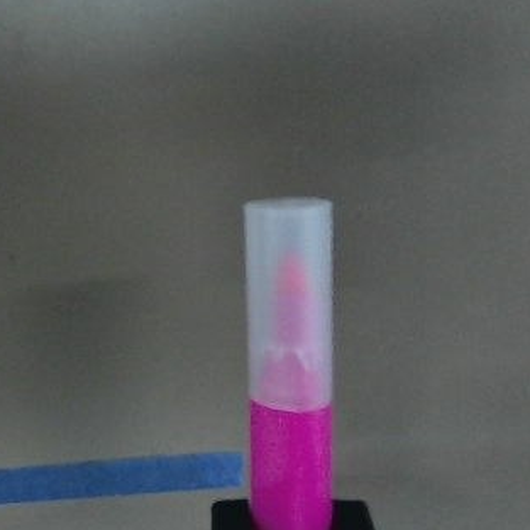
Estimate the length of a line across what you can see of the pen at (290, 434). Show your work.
Physical span ≈ 1.5 cm
Endpoints: (251, 434), (331, 434)
Span in the image = 331 - 251 = 80 px
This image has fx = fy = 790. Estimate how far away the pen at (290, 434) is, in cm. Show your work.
Depth = focal length × physical span / span in the image = 790 × 1.5 / 80 = 14.8 cm
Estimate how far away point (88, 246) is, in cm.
19.5
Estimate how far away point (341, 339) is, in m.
0.196
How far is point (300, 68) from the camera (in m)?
0.185
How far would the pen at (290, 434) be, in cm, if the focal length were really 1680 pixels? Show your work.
Depth = focal length × physical span / span in the image = 1680 × 1.5 / 80 = 31.5 cm
